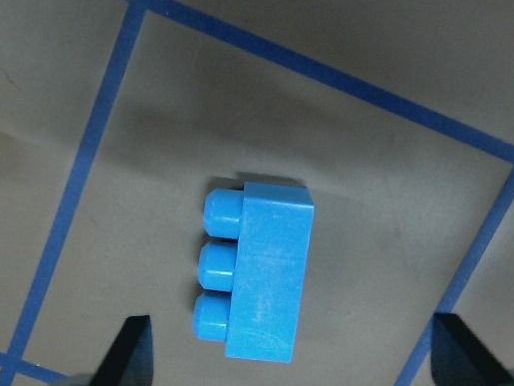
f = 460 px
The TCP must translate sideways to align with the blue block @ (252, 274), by 0.6 in to the left.
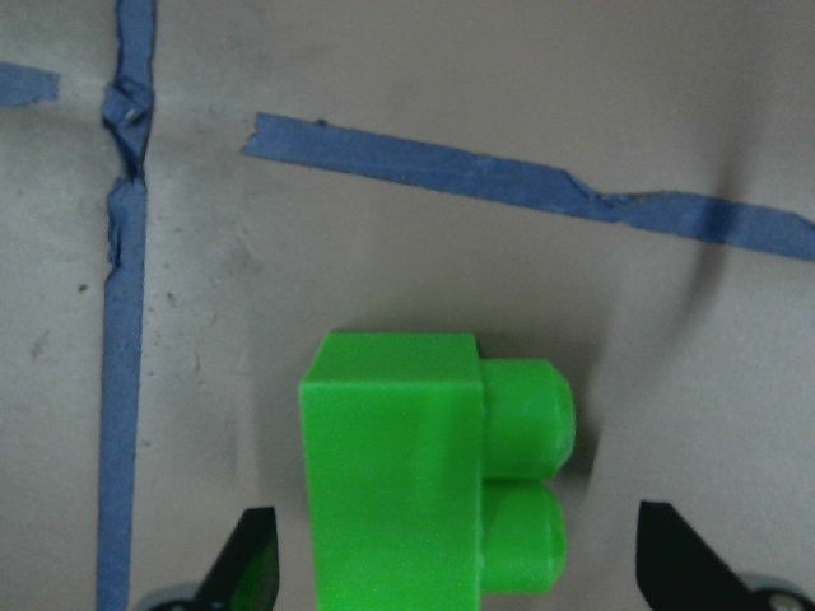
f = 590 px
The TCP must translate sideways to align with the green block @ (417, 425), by 0.4 in to the left.
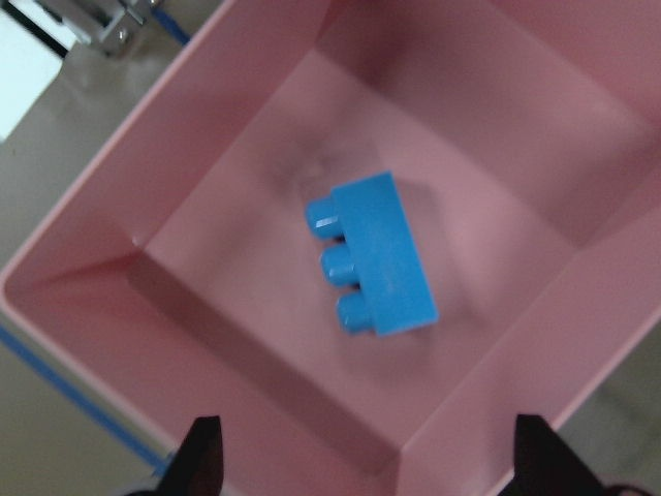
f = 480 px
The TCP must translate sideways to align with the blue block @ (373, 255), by 0.4 in to the right.
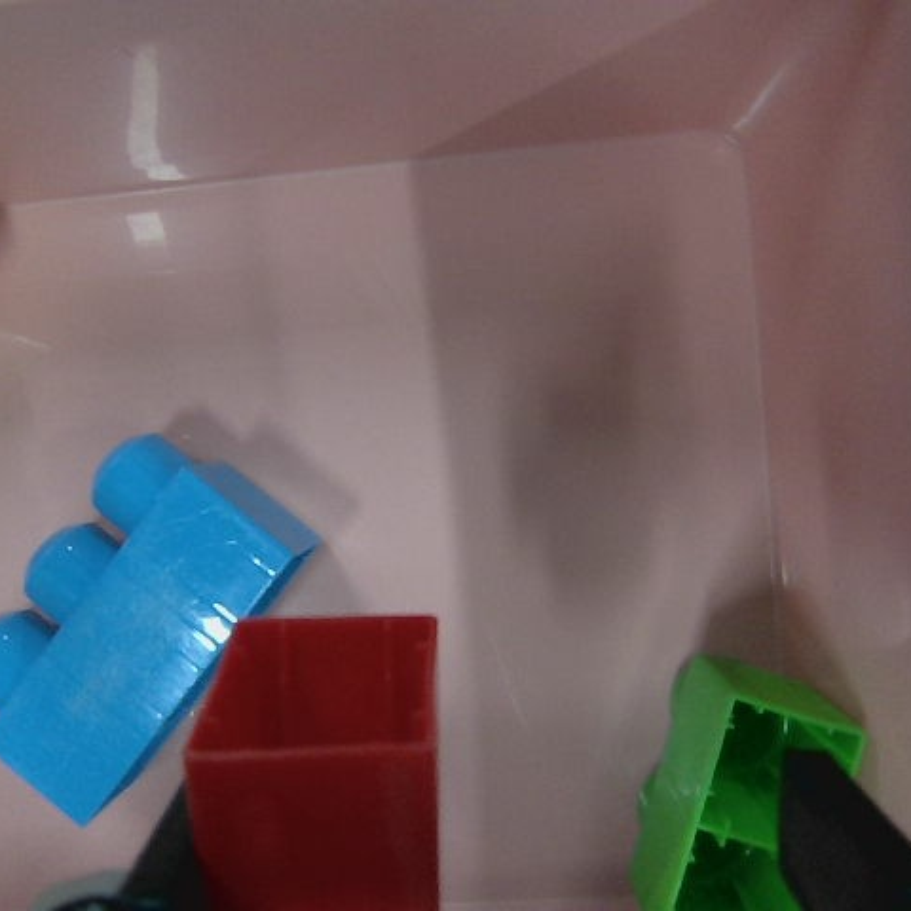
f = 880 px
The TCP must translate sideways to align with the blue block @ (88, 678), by 4.1 in to the left.
